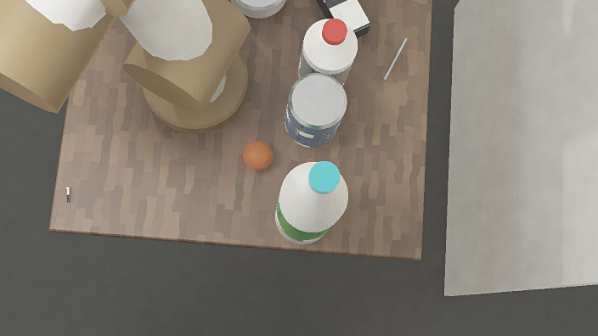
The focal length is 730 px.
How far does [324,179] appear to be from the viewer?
2.279 ft

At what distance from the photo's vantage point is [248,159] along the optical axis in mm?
968

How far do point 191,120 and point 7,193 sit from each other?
1.053 m

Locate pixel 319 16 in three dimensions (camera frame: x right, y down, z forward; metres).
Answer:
(0.030, -0.219, 1.048)

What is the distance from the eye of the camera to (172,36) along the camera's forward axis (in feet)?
2.514

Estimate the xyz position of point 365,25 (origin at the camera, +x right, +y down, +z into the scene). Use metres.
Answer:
(0.093, -0.199, 1.012)

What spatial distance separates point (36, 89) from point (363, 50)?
518mm

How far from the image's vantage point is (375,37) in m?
1.048

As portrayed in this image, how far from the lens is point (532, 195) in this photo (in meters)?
1.307

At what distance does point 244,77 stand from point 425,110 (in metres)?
0.263

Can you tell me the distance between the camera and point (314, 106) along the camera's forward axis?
907 millimetres

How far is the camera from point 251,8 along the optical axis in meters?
1.009

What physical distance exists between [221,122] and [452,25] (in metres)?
1.202

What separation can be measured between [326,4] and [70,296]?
112.6cm

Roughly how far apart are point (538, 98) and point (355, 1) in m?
0.481

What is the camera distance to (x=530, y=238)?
4.255ft

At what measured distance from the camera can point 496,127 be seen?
154.7cm

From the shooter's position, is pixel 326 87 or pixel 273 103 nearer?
pixel 326 87

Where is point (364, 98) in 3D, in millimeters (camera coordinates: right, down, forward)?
(94, -98, 1028)
